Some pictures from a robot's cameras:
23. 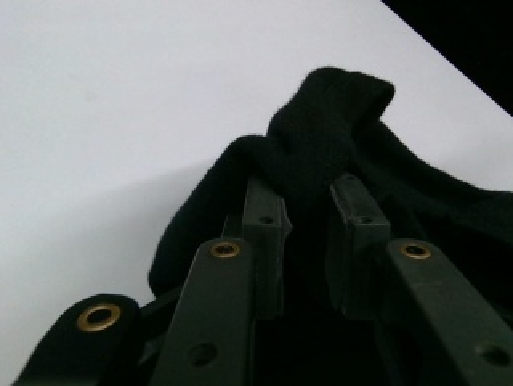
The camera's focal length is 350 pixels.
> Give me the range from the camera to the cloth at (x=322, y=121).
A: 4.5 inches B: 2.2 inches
A
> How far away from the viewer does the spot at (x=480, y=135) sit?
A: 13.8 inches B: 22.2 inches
A
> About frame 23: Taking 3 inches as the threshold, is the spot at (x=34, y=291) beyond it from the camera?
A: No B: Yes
B
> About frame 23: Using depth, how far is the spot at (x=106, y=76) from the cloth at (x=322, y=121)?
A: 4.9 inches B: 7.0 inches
B
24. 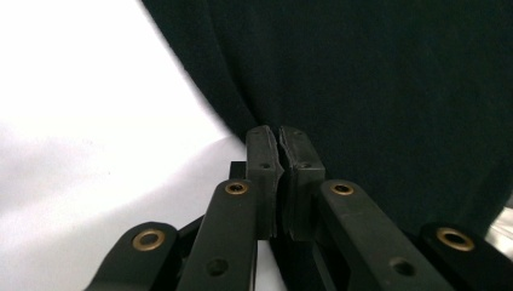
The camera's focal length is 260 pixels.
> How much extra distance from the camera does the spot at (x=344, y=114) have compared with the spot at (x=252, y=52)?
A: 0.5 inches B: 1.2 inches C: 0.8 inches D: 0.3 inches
B
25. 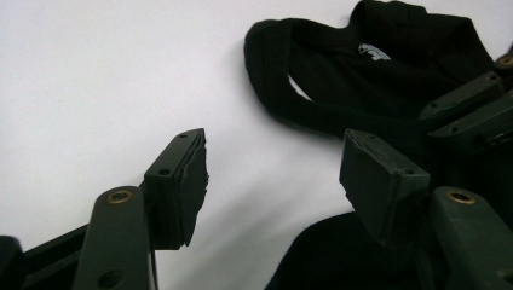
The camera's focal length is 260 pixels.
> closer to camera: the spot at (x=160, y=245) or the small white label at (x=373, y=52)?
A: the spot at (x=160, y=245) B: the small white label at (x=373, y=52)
A
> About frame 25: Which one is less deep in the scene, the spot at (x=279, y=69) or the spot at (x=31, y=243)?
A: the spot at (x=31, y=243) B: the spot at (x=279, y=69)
A
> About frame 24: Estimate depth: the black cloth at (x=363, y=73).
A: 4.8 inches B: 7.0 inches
B
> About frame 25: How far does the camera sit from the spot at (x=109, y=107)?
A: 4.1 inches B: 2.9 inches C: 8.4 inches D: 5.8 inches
D
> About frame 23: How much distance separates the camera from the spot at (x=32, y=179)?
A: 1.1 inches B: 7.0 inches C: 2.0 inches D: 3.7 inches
B
